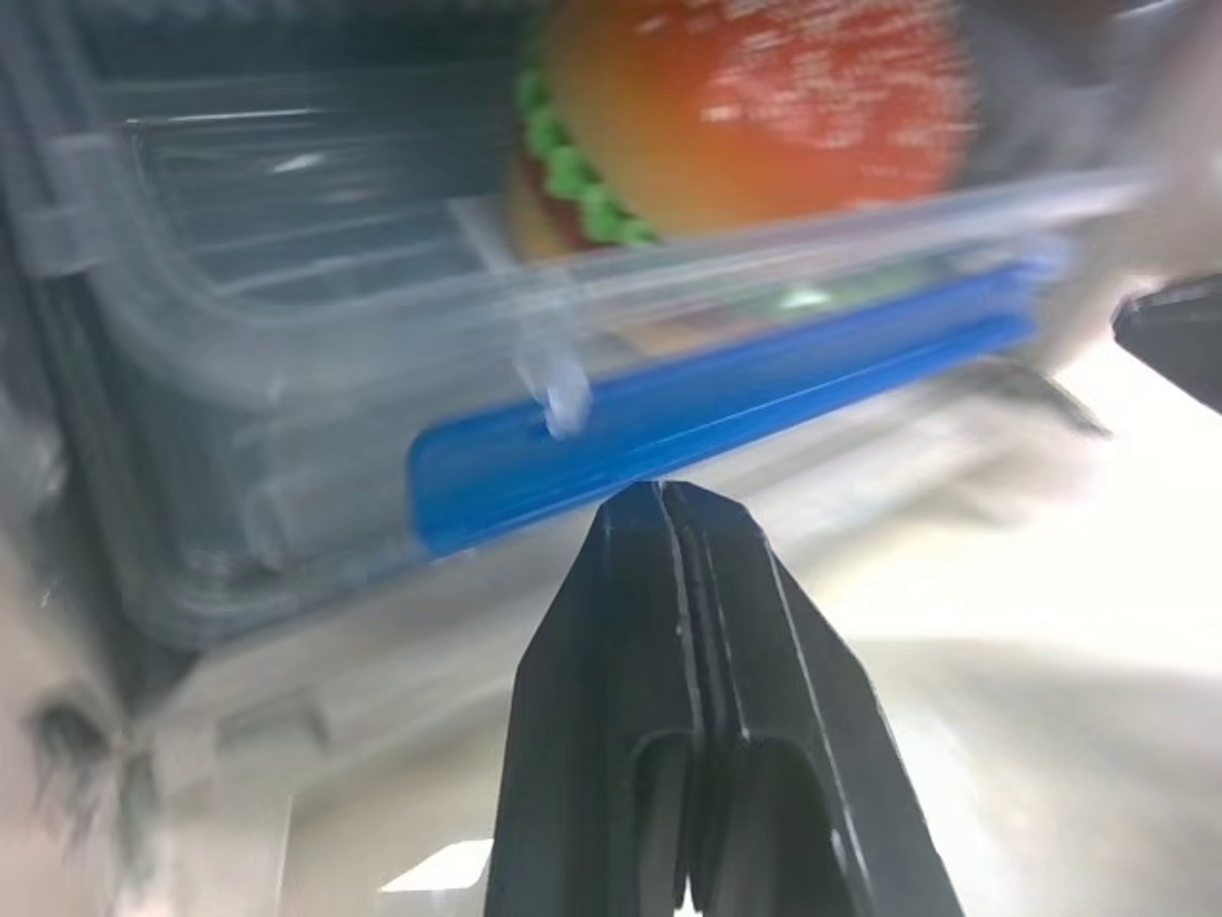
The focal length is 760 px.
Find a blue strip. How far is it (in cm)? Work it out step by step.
Position in the image: (709, 411)
Edge pixels: (714, 348), (749, 443)
Apparent size = √((749 - 714)² + (443 - 348)²) = 101 px
Real size ≈ 1.8 cm
Depth = focal length · real size / apparent size = 760 · 1.8 / 101 = 13.5 cm
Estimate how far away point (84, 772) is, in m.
0.118
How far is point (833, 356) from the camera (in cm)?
14.9
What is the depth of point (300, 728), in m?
0.136
